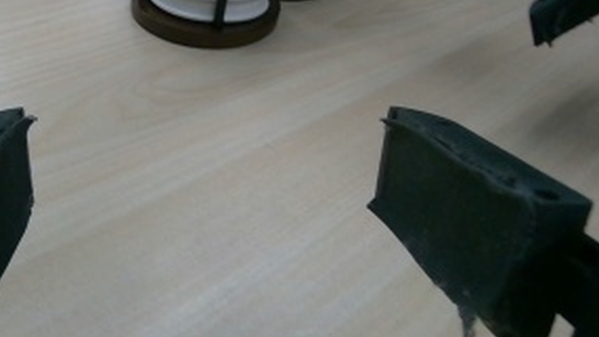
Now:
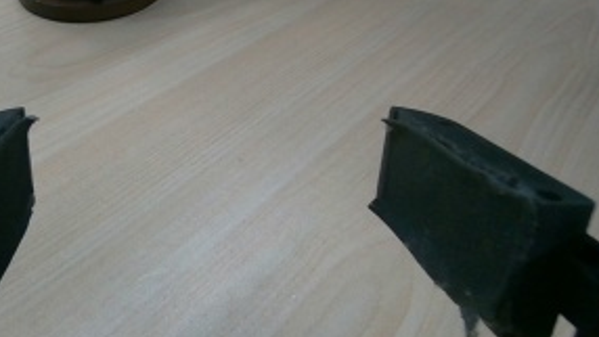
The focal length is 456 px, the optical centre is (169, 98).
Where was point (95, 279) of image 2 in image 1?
[248, 327]
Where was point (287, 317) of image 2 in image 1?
out of view
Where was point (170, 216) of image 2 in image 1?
[316, 269]
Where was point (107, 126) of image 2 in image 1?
[238, 162]
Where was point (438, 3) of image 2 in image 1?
[563, 72]
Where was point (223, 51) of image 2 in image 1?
[344, 96]
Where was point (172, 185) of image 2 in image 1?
[314, 235]
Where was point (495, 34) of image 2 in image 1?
out of view
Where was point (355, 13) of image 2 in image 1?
[475, 73]
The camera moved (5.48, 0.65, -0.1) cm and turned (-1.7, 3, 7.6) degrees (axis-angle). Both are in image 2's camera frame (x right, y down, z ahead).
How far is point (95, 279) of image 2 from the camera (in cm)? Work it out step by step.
Same point in image 1: (248, 327)
Lens distortion: small
Without the rotation = (248, 327) rotated by (1.7, -3, -7.6) degrees = (251, 298)
Parallax in x = 251 - 95 = 156 px
Pixels from centre = 251 - 169 = 82 px
Depth = (focal length × move right - pixels from centre × move ahead) / parallax = (456 × 5.48 - 82 × (-0.1)) / 156 = (2498.88 - (-8.2)) / 156 = 2507.08 / 156 = 16.1 cm
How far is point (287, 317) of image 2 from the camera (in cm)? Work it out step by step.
Same point in image 1: out of view, so can't triangulate
Depth by eye ≈ 14.9 cm
